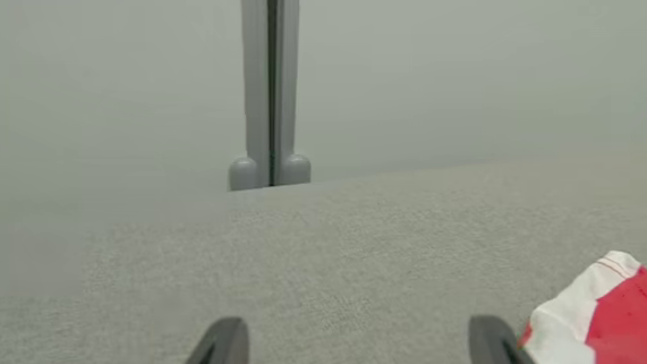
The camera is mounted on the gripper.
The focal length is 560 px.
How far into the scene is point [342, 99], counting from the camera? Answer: 30.6 inches
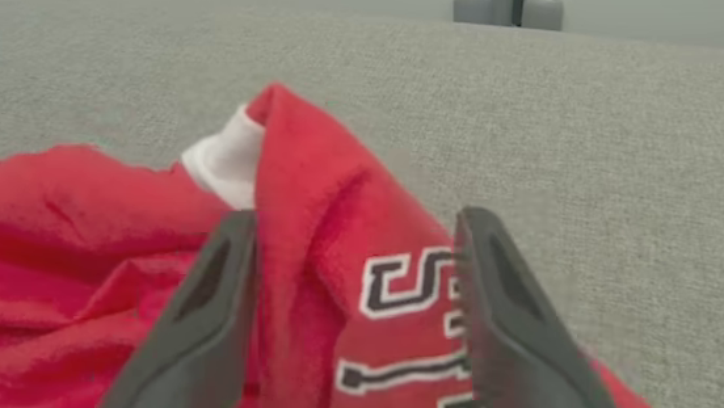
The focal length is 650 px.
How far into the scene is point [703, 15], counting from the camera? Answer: 24.1 inches
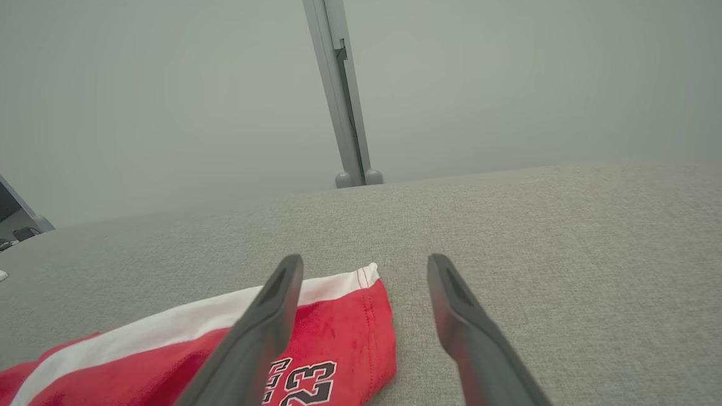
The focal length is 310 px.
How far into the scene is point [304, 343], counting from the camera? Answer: 7.6 inches
